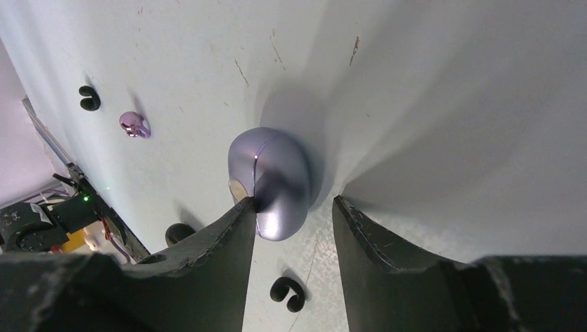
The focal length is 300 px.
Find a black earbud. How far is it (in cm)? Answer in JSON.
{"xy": [284, 283], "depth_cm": 21.5}
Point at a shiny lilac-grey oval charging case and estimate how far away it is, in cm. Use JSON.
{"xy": [268, 162], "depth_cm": 13.8}
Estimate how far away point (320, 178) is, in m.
0.151
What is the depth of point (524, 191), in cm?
9.3
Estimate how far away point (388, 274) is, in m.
0.061
